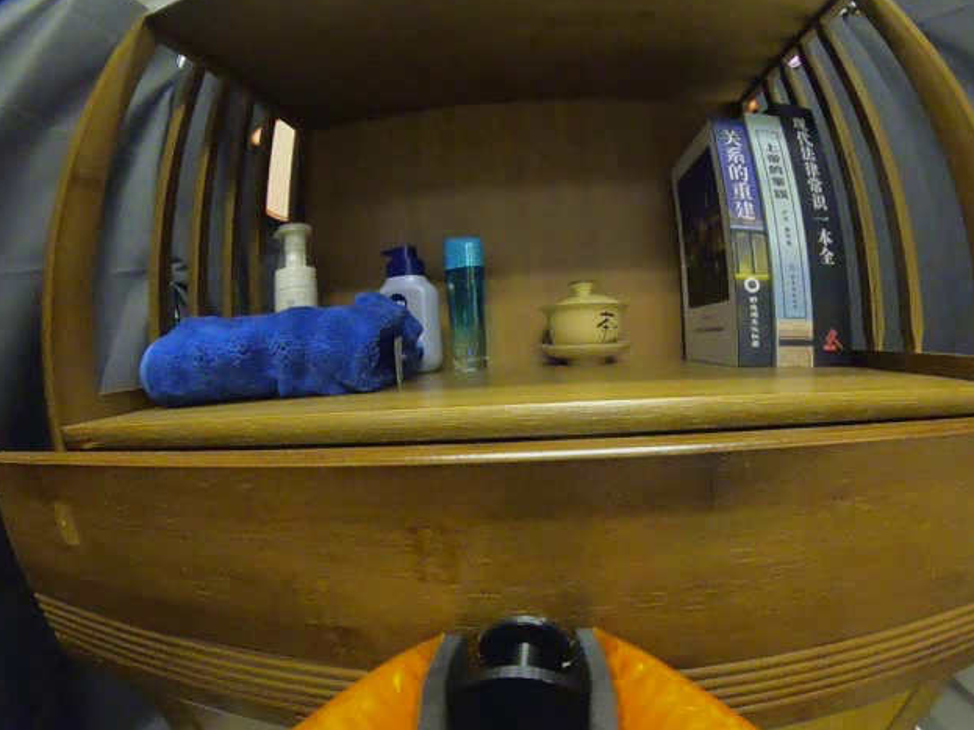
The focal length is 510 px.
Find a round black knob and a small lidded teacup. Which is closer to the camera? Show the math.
Round black knob: pixel (521, 683), depth ≈ 11.0 cm
Small lidded teacup: pixel (583, 319), depth ≈ 45.6 cm
Depths: 11.0 < 45.6
Closer: round black knob
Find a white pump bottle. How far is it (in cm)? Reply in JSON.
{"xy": [297, 268], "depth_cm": 46.9}
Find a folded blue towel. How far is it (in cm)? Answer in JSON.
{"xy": [279, 352], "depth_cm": 27.5}
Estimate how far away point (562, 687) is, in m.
0.110
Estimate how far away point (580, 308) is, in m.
0.453
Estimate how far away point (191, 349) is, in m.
0.269
